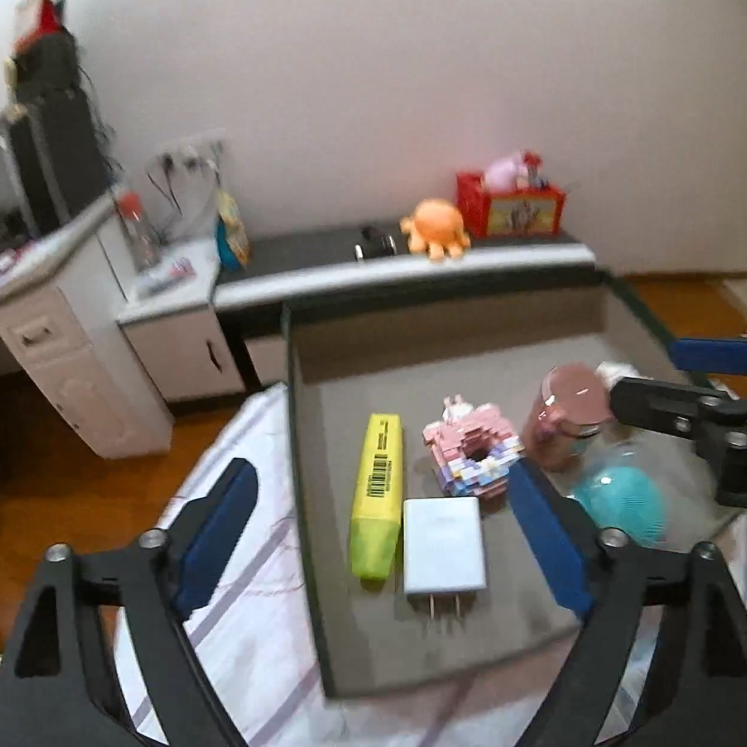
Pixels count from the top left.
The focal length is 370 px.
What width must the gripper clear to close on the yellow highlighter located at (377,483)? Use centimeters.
Roughly 2.6cm

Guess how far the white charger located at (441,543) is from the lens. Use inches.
Roughly 6.3in

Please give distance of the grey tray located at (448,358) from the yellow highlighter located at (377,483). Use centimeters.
Roughly 12.2cm

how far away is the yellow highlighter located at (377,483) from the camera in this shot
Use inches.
Roughly 7.6in

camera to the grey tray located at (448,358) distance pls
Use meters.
Roughly 0.279m

